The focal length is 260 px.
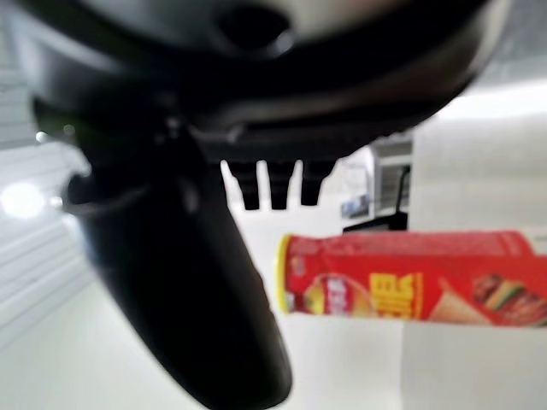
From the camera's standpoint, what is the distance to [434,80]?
51 millimetres

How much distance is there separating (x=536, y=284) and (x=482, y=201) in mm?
143

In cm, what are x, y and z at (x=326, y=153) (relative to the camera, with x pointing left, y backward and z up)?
(-1.7, -7.8, 1.8)

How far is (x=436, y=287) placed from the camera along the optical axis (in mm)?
143

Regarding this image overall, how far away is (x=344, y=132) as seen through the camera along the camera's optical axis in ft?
0.206

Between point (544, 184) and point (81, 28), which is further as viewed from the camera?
point (544, 184)

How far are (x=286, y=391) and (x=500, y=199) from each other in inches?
9.73

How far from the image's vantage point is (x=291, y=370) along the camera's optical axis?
9.2 cm

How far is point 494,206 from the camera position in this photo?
230mm

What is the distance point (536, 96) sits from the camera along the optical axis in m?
0.205

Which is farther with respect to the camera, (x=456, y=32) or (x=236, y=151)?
(x=236, y=151)

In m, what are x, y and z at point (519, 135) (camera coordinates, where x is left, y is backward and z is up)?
(-0.202, -0.210, 0.064)

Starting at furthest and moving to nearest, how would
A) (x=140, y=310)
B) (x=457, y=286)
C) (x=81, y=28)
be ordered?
1. (x=457, y=286)
2. (x=140, y=310)
3. (x=81, y=28)

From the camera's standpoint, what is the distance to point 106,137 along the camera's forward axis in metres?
0.055

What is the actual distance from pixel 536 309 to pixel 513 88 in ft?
0.675

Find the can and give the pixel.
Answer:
[410,274]

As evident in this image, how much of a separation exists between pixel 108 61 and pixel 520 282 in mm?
189

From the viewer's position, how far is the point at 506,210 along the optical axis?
0.707 ft
